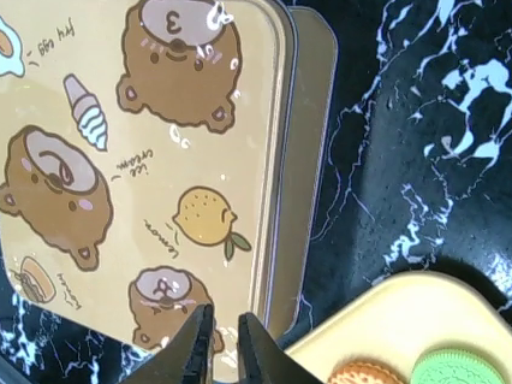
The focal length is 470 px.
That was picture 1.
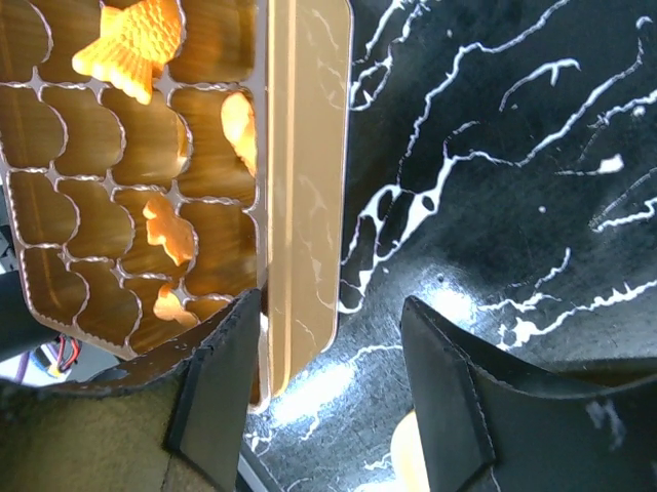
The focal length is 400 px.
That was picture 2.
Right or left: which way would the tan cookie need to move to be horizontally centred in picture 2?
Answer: right
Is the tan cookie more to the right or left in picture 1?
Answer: right
